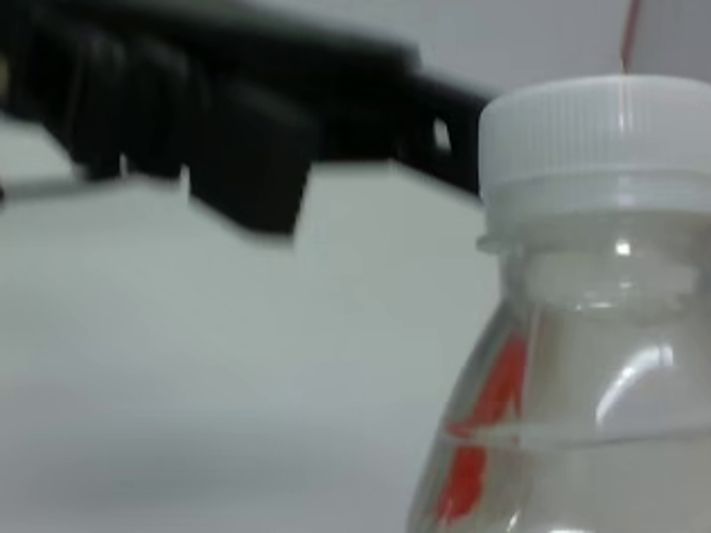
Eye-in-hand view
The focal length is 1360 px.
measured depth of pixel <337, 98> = 0.326 m
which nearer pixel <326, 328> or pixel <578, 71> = pixel <326, 328>
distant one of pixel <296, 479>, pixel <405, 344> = pixel <405, 344>
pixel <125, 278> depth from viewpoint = 0.658 m
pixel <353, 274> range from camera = 0.689 m
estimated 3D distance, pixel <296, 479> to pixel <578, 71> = 0.432 m
